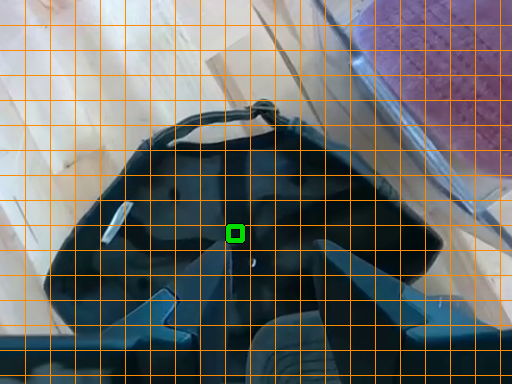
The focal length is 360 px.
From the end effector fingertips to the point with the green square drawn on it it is 12.8 centimeters.
